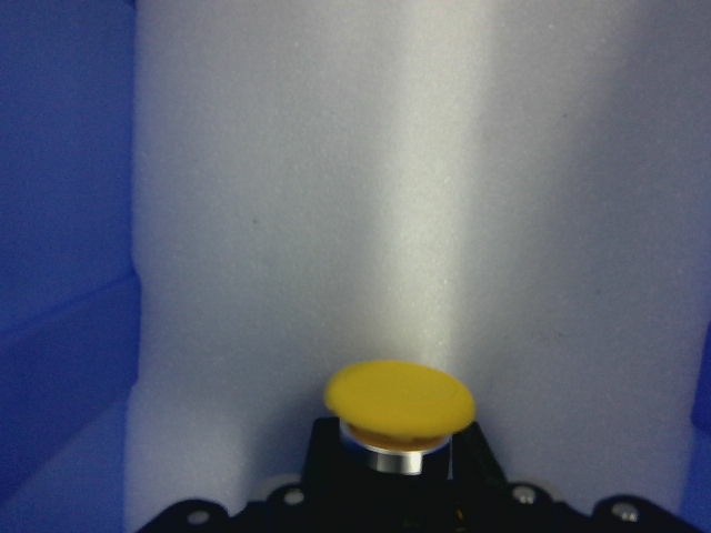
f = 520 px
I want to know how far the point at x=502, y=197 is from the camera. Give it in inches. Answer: 6.0
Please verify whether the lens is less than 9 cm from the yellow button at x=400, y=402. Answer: No
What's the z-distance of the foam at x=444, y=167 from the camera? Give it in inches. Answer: 5.9
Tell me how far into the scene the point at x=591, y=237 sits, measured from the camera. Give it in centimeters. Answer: 15.4
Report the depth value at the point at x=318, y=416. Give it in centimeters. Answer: 15.9
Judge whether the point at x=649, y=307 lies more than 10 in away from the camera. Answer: No
